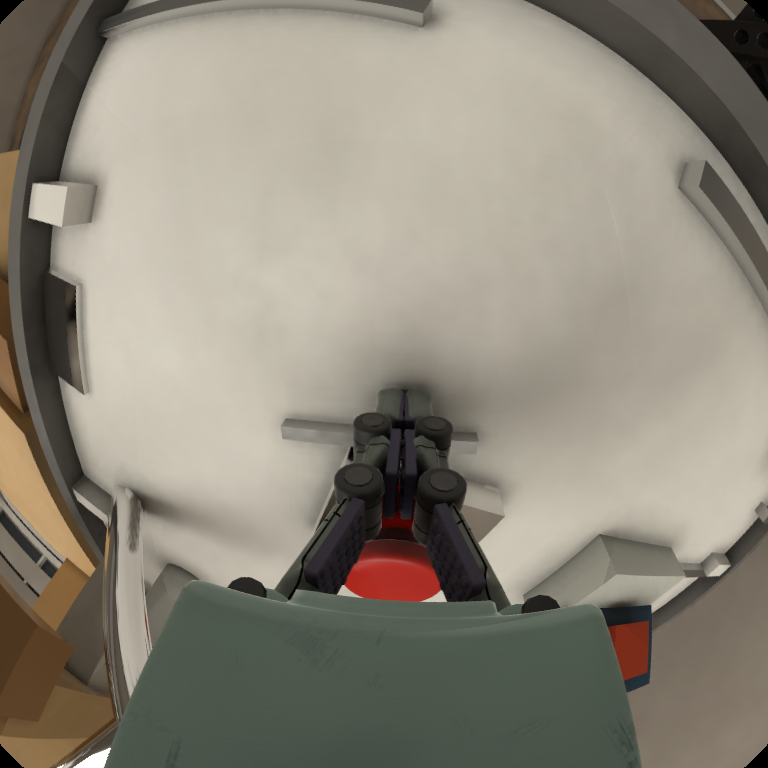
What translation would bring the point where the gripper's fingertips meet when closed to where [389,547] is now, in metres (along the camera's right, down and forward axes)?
(-0.006, 0.057, -0.004)

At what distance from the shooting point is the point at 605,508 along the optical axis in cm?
17.6

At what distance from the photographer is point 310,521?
7.89 inches

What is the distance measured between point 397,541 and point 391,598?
0.150 ft

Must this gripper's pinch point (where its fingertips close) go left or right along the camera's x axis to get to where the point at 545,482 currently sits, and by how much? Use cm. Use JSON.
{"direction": "right", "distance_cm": 8.9}

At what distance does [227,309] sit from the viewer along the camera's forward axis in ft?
0.455

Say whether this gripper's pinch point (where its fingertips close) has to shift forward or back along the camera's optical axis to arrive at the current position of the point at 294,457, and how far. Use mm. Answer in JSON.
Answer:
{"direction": "forward", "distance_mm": 36}

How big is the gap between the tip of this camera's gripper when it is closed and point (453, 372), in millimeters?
34

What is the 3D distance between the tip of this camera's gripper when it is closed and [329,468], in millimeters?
62

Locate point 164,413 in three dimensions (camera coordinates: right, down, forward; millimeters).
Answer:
(-144, 19, 173)

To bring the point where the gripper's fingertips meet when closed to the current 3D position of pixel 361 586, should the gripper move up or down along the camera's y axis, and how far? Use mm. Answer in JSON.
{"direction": "down", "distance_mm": 88}

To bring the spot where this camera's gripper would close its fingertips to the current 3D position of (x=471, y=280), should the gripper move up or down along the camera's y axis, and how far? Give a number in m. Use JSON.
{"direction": "up", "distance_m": 0.062}

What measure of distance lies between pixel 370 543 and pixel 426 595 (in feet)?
0.157

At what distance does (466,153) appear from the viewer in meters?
0.100

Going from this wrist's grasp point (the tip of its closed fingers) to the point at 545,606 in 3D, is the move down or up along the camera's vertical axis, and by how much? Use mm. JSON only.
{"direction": "down", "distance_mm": 21}

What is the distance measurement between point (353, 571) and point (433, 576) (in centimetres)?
3.9

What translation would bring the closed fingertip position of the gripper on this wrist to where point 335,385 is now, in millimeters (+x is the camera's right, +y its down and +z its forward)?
(-32, -18, 13)

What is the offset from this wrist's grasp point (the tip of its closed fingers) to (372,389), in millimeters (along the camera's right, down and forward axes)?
(-14, -17, 12)

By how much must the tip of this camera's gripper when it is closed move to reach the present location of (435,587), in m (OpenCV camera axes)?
(0.018, 0.086, 0.001)

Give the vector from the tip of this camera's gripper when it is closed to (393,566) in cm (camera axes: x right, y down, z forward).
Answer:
(-0.4, 6.6, -0.6)
